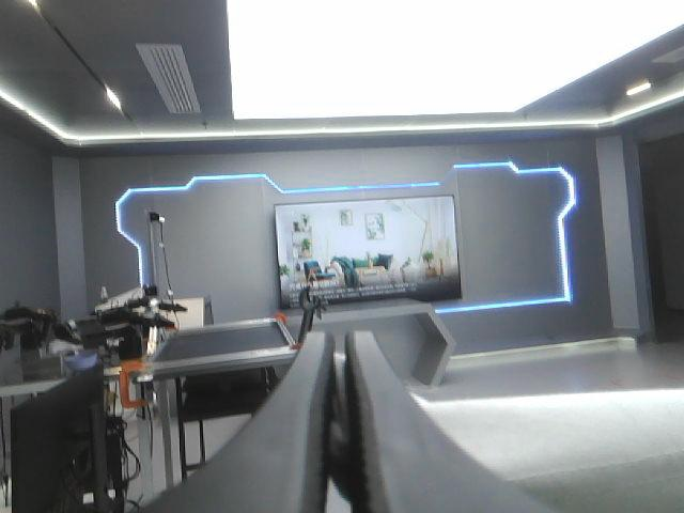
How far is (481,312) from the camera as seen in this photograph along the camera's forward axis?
12.158ft

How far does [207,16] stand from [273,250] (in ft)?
5.56

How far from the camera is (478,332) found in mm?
3691

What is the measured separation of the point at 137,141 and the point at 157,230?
56.1 centimetres

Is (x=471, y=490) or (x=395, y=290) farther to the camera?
(x=395, y=290)

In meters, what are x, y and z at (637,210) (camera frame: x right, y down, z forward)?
(2.116, -0.143, 3.768)

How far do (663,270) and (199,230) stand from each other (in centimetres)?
333.3

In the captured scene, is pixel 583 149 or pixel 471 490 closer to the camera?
pixel 471 490

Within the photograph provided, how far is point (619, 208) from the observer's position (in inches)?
149.36

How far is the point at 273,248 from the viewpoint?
3487mm

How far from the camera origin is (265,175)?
351.7 centimetres

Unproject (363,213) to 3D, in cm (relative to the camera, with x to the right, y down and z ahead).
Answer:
(17.5, -11.3, 350.7)

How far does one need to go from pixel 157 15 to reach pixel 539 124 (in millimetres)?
2468

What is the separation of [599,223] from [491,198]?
84.5 cm

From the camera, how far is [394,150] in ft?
12.03

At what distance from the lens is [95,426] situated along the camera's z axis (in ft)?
5.97

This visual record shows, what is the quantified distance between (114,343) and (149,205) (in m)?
1.62

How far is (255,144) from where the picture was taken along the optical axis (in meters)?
3.42

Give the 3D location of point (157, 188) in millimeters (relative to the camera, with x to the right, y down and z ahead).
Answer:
(-1162, -269, 3426)

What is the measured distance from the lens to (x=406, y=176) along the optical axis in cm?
366.1
